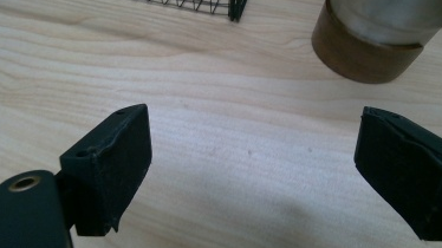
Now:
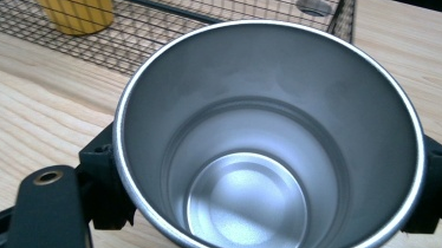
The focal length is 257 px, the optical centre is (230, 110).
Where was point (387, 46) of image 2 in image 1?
out of view
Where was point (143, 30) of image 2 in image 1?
out of view
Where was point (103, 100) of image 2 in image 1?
[24, 7]
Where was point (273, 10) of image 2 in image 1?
out of view
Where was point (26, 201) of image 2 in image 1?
on the gripper
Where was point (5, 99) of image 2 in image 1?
out of view
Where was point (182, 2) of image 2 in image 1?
out of view
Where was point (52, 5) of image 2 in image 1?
out of view
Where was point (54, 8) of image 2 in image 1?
out of view
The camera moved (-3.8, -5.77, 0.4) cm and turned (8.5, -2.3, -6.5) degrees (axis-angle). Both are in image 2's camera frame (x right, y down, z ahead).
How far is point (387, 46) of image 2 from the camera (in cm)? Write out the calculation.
In image 1: out of view, so can't triangulate
Depth ≈ 29.1 cm
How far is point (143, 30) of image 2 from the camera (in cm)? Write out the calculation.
In image 1: out of view, so can't triangulate
Depth ≈ 27.2 cm
